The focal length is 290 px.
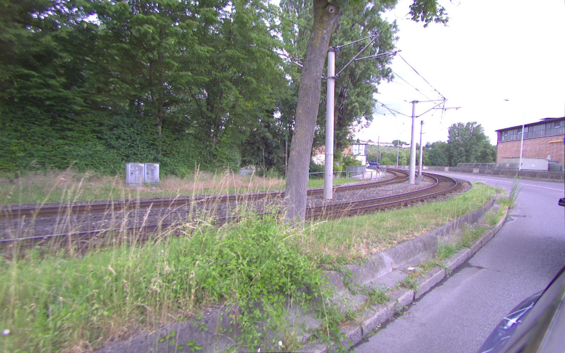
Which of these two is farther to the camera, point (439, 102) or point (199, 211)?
point (439, 102)

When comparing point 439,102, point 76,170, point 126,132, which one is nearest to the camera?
point 76,170

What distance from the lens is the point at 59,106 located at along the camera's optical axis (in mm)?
13256

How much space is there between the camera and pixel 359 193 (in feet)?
51.4

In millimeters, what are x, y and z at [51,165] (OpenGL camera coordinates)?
(-10780, 367, -13890)

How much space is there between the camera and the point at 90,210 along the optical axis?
8.43m

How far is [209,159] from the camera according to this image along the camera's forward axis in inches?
779

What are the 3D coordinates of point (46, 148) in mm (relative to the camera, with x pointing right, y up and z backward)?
(-10702, 1106, -13465)

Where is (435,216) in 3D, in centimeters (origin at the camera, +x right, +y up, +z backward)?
(369, -99, -690)

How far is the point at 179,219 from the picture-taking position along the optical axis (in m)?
7.85

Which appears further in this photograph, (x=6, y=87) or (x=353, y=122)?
(x=353, y=122)

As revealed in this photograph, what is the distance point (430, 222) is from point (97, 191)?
40.0ft

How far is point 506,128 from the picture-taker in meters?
58.4

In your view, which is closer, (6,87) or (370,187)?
(6,87)

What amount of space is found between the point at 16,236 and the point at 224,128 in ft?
47.7

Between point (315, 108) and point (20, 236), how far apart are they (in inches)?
247

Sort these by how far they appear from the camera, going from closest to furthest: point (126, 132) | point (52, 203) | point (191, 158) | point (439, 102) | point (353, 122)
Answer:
point (52, 203) < point (126, 132) < point (191, 158) < point (439, 102) < point (353, 122)

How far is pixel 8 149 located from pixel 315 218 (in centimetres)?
1356

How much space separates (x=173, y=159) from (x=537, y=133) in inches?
2356

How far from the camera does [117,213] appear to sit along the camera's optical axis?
799 cm

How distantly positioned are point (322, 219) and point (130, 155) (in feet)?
41.2

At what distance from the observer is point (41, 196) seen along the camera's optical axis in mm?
10324

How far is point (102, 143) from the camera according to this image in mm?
15139
